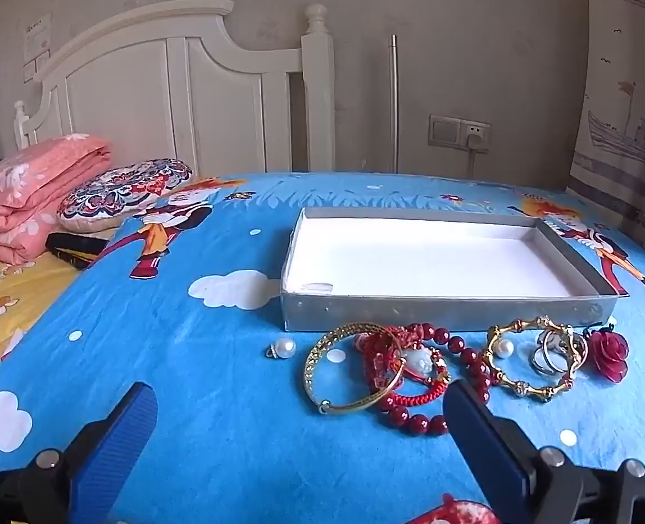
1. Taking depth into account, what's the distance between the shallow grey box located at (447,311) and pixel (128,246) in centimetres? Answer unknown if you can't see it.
35.9
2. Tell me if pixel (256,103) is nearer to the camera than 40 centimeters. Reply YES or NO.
NO.
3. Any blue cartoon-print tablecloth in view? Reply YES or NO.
YES.
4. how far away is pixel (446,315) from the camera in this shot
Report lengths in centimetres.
22.9
